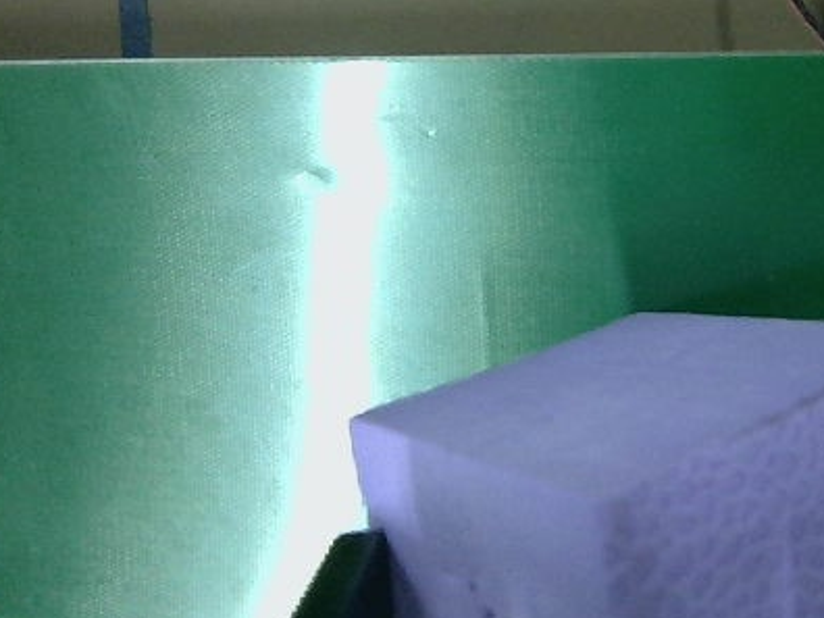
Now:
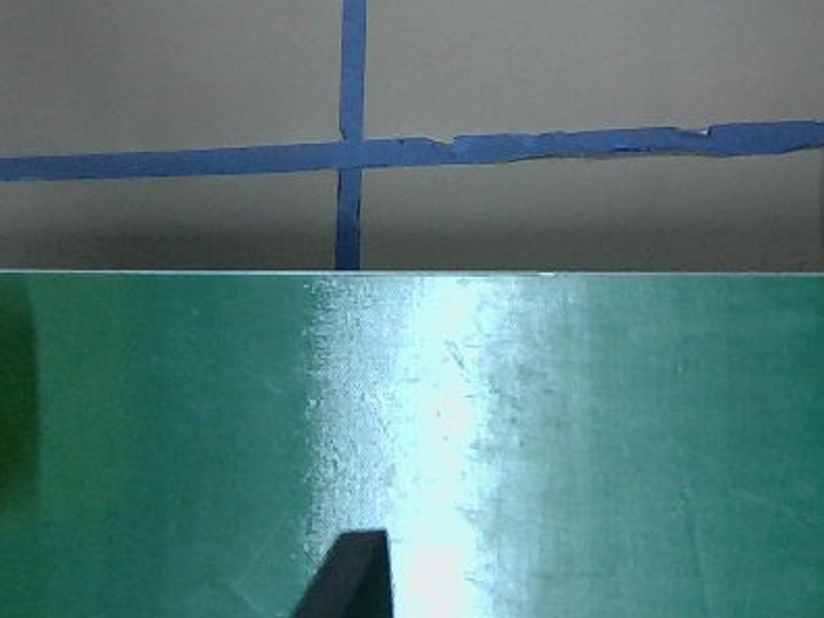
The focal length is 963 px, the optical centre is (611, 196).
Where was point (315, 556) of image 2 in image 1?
[83, 413]
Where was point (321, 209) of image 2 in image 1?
out of view
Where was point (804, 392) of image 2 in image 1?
[686, 199]
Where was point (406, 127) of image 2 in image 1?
out of view
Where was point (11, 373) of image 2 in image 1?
out of view
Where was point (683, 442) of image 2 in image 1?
[535, 264]
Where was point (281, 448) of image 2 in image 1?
[30, 282]
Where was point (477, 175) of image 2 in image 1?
out of view
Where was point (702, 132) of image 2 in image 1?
out of view
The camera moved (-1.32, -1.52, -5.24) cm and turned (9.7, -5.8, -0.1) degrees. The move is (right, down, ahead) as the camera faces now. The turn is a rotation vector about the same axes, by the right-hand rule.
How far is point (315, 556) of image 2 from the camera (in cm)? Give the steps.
Match in image 1: (83, 413)
Lens distortion: small
Corrected for the turn = (83, 413) rotated by (-9.7, 5.8, 0.1) degrees = (179, 576)
Parallax in x = 179 - 315 = -136 px
Pixels from centre = 179 - 611 = -432 px
Depth = (focal length · move right - pixels from centre · move ahead) / parallax = (963 · (-1.32) - (-432) · (-5.24)) / (-136) = (-1271.16 - 2263.68) / (-136) = -3534.84 / (-136) = 26.0 cm
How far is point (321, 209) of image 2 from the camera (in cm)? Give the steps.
Match in image 1: out of view, so can't triangulate
Estimated depth ≈ 34.5 cm
